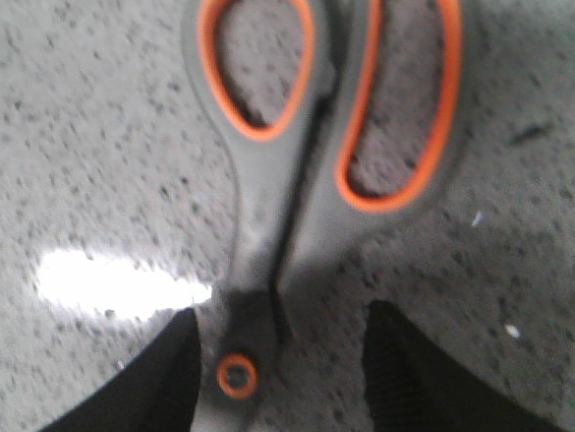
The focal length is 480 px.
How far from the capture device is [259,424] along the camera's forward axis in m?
0.140

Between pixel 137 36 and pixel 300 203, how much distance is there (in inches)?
2.72

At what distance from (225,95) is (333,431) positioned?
0.099 m

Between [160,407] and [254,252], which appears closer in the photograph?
[160,407]

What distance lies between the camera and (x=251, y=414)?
13.7 cm

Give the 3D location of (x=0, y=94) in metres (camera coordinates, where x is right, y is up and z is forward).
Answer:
(-0.086, 0.036, 0.144)

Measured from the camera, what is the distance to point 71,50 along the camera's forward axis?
143 mm

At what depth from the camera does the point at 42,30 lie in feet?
0.470

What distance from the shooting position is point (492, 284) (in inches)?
5.29

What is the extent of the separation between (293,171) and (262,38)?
1.65 inches

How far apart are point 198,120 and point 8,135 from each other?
0.057m

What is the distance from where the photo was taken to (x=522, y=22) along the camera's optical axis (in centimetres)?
13.4

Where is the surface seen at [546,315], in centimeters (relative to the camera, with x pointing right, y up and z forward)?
(7.1, -2.7, 13.4)

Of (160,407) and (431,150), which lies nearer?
(160,407)

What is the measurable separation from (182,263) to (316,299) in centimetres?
4.0

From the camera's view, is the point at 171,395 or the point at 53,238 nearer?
the point at 171,395

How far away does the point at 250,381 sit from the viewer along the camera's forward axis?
131 mm

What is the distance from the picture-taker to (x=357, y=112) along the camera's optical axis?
12.7 cm

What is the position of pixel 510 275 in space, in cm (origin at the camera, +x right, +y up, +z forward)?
(6.1, -1.6, 13.4)

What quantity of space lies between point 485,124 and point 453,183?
0.060ft

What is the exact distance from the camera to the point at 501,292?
0.134 meters
